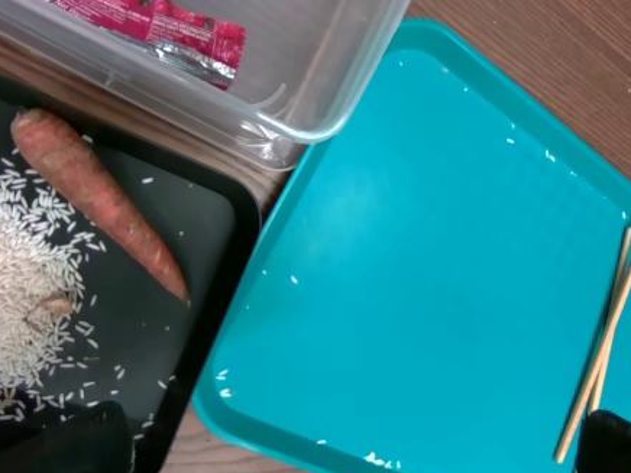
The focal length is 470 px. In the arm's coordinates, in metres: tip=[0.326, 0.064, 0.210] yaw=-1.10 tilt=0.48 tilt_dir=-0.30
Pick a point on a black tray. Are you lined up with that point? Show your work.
Black tray: pixel (196, 201)
Spot straight below the gripper: (241, 278)
Gap right in the picture ≈ -0.025 m
Gap up in the picture ≈ 0.046 m
Picture right, in the arm's axes = (cos(yaw), sin(yaw)) = (cos(-1.10), sin(-1.10)) = (0.454, -0.891)
Picture up, in the arm's axes = (-sin(yaw), cos(yaw)) = (0.891, 0.454)
Move = gap right × picture right + gap up × picture up = -0.025 × (0.454, -0.891) + 0.046 × (0.891, 0.454) = (0.030, 0.043) m
New position = tip + move = (0.326, 0.064) + (0.030, 0.043) = (0.356, 0.107) m
Distance to move = √(0.030² + 0.043²) = 0.052 m
Lined up (within 0.02 m)? 0.052 ≥ 0.02, so no
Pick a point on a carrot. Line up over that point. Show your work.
Carrot: pixel (54, 149)
Spot straight below the gripper: (241, 278)
Gap right in the picture ≈ -0.093 m
Gap up in the picture ≈ 0.072 m
Picture right, in the arm's axes = (cos(yaw), sin(yaw)) = (cos(-1.10), sin(-1.10)) = (0.454, -0.891)
Picture up, in the arm's axes = (-sin(yaw), cos(yaw)) = (0.891, 0.454)
Move = gap right × picture right + gap up × picture up = -0.093 × (0.454, -0.891) + 0.072 × (0.891, 0.454) = (0.022, 0.116) m
New position = tip + move = (0.326, 0.064) + (0.022, 0.116) = (0.348, 0.180) m
Distance to move = √(0.022² + 0.116²) = 0.118 m
Already lined up (within 0.02 m)? 0.118 ≥ 0.02, so no
